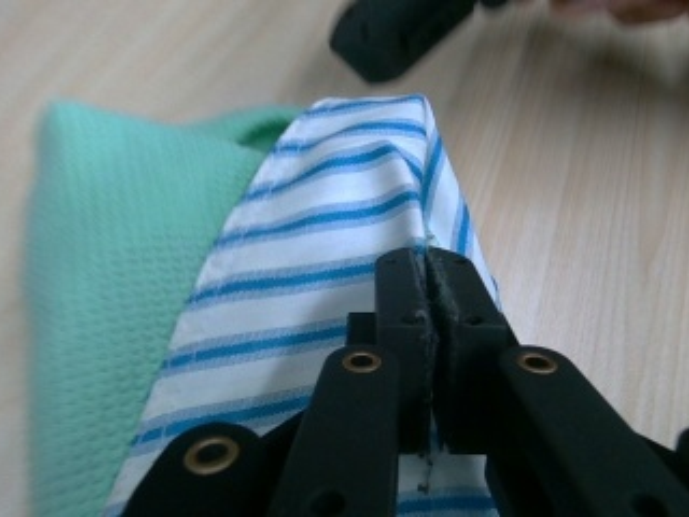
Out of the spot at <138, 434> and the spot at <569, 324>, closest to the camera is the spot at <138, 434>.
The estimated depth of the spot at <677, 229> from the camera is 18.4 centimeters.
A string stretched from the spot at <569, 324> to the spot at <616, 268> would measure 3.4 centimeters.
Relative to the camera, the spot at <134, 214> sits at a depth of 15.2 centimeters.
